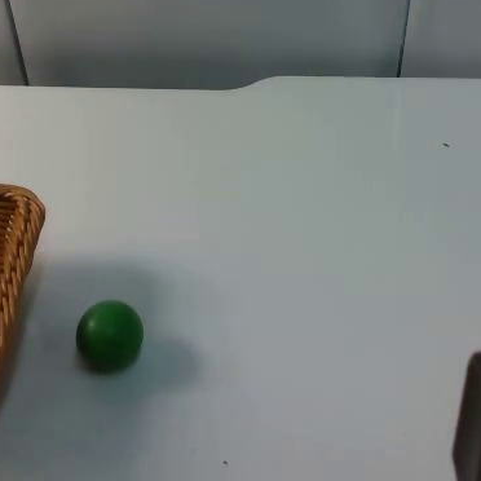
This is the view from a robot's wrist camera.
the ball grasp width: 4 centimeters
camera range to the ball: 50 centimeters
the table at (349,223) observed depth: 62 centimeters
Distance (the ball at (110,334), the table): 22 centimeters
